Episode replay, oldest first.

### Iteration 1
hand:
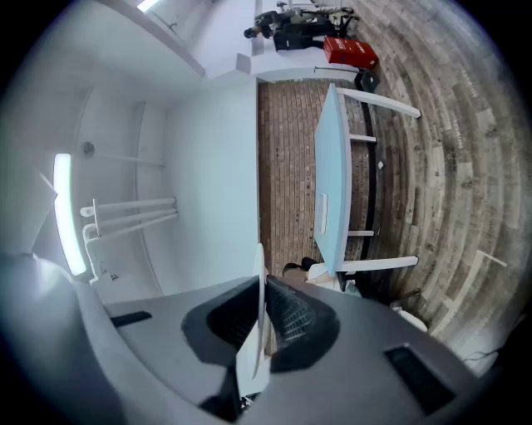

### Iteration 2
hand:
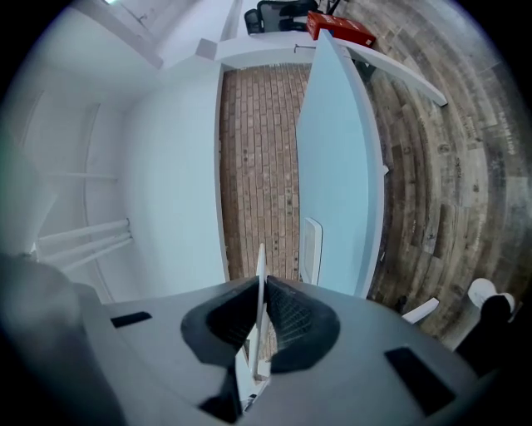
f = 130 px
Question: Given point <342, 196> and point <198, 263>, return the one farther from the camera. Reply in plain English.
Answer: Point <198, 263> is more distant.

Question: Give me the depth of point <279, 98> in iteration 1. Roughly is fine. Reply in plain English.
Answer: The camera is 4 ft from point <279, 98> in iteration 1.

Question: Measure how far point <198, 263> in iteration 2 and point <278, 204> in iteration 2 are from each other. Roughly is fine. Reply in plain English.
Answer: I get 3 ft.

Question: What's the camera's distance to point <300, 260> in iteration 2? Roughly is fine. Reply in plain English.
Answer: Maybe 3 ft.

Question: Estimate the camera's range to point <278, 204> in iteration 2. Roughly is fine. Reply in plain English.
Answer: 3 ft, roughly.

